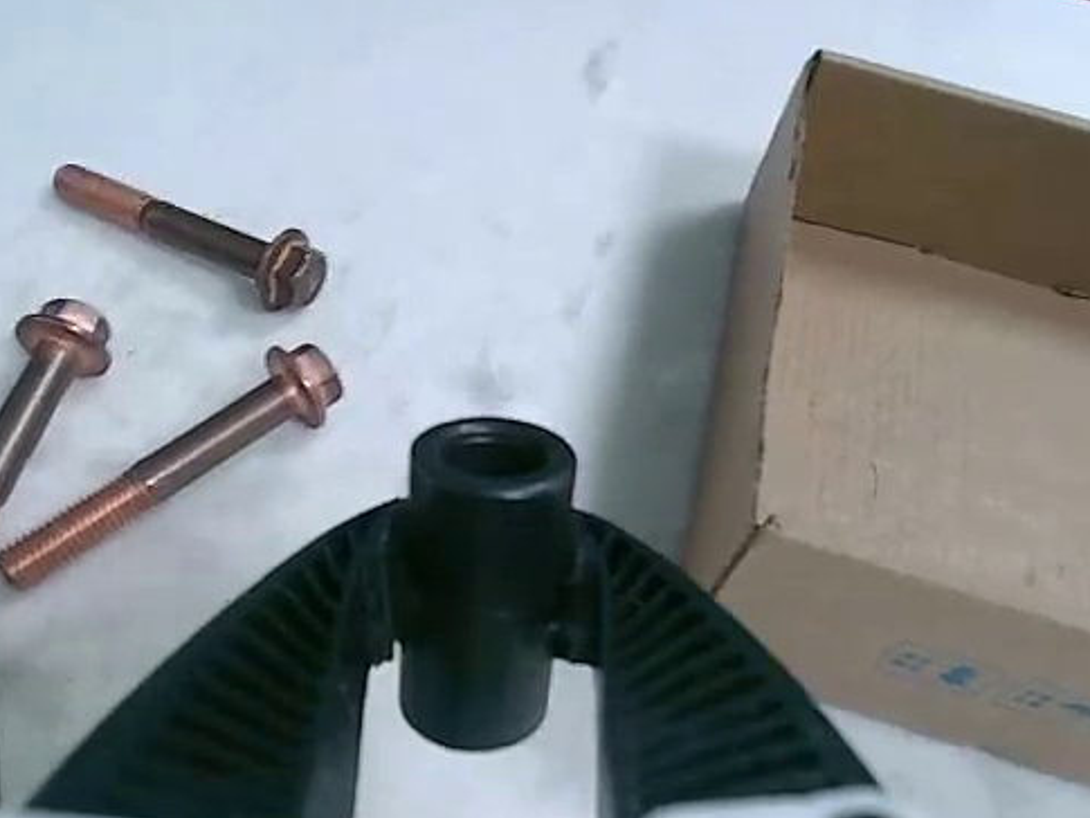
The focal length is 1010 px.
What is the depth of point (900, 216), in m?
0.270
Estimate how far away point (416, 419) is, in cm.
22.3
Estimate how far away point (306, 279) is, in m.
0.230
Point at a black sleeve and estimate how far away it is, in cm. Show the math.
Location: (479, 657)
Opposite edges: (493, 419), (493, 749)
Size in pixels = 749 - 419 = 330 px
Actual size ≈ 4.1 cm
Distance from the camera = focal length × actual size / size in pixels = 1010 × 4.1 / 330 = 12.5 cm
